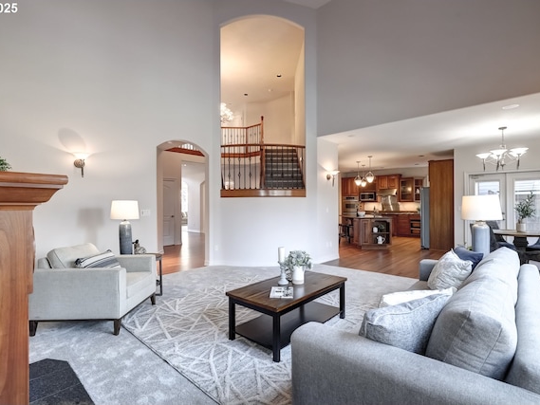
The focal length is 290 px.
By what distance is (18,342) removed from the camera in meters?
0.47

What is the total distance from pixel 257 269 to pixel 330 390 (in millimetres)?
4220

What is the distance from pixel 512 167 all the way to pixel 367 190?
5.69 metres

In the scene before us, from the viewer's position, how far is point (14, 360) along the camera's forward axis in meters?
0.47

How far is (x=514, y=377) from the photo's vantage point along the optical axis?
3.38ft

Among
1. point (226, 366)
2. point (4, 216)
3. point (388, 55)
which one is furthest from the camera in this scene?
point (388, 55)

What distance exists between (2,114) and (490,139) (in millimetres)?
8376

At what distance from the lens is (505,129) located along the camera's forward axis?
525cm

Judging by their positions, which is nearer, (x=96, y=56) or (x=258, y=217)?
(x=96, y=56)

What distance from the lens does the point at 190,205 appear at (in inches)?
524

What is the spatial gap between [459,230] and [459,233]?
9 cm

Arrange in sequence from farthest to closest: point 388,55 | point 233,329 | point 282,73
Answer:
point 282,73 > point 388,55 > point 233,329

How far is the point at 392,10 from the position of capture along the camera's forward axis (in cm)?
499

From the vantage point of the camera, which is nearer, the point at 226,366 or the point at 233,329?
the point at 226,366

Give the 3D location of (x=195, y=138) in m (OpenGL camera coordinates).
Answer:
(-1.42, 1.24, -5.73)

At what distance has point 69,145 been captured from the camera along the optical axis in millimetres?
4333

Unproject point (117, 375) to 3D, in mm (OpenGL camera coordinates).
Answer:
(-1112, -1260, -2178)

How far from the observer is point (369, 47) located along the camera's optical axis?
5.28m

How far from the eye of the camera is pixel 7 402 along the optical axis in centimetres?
45

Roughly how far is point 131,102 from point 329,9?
4.33 metres

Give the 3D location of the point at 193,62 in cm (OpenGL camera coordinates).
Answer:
(-148, 271, -572)

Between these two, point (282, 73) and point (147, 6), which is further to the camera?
point (282, 73)

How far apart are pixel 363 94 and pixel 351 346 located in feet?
16.4
